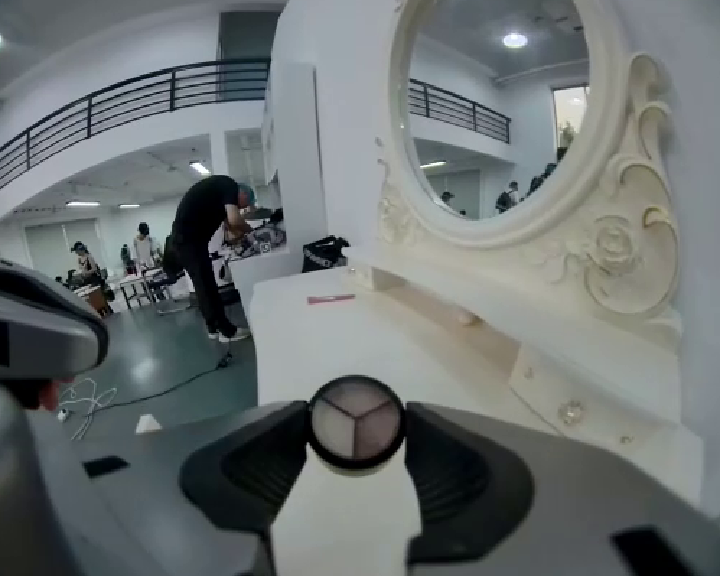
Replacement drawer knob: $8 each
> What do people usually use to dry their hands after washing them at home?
A towel
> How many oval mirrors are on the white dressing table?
There is one oval mirror on the dressing table.
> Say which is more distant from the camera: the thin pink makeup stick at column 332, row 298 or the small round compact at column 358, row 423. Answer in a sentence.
The thin pink makeup stick is the farther one.
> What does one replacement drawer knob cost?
$8
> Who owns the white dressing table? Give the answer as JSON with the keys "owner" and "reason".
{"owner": null, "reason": "can't tell from the photo"}
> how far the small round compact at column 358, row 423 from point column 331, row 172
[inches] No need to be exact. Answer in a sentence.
It's about 47 in.
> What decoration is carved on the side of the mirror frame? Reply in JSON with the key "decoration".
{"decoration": "a rose with curling scrolls"}
